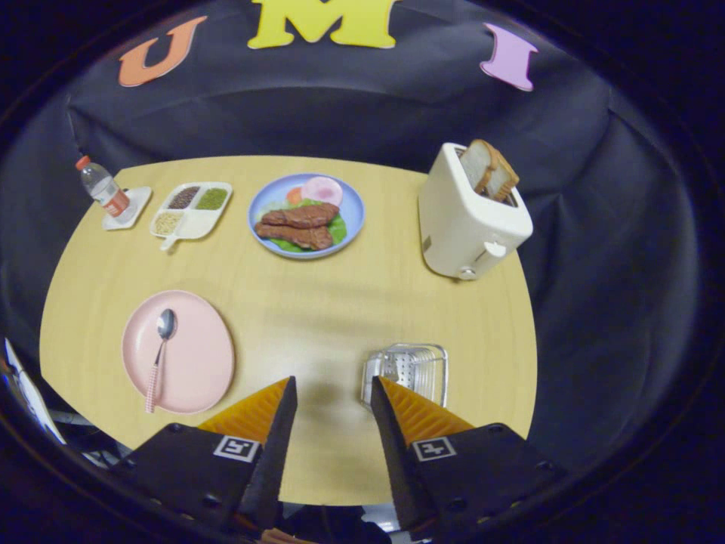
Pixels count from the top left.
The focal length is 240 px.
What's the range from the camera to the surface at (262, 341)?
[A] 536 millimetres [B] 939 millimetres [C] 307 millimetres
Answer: [C] 307 millimetres
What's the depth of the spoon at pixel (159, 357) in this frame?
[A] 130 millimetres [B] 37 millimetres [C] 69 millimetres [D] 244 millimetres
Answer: [D] 244 millimetres
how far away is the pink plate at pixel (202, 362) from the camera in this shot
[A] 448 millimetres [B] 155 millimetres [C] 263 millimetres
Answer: [C] 263 millimetres
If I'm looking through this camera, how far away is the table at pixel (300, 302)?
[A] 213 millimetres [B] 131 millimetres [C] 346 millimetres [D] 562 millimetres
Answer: [C] 346 millimetres
